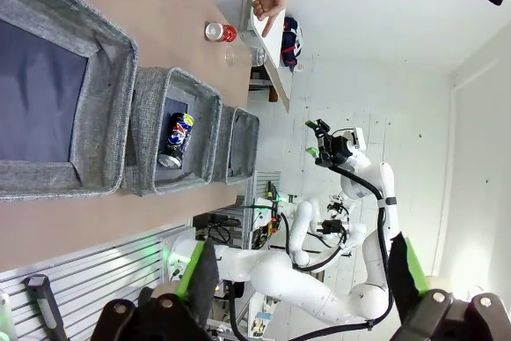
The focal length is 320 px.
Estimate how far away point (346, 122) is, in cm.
359.3
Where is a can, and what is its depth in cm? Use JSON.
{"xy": [171, 157], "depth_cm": 62.1}
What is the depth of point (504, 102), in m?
2.128
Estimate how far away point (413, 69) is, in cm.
347.1
